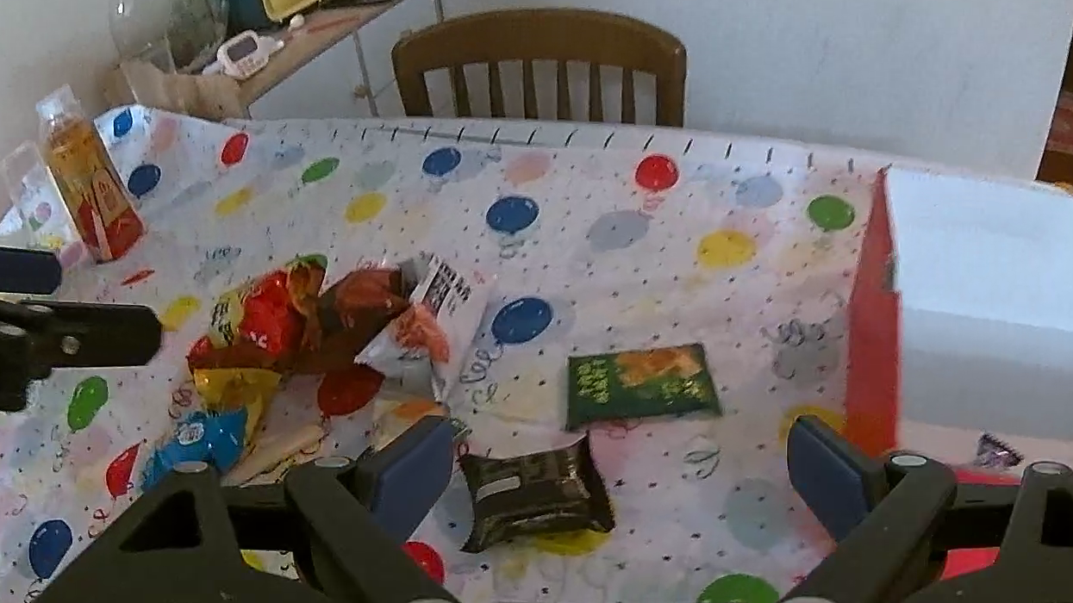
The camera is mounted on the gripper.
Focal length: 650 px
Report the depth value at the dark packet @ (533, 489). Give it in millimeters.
298mm
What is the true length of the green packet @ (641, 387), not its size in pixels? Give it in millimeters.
84mm
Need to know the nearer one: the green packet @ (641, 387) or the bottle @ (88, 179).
the green packet
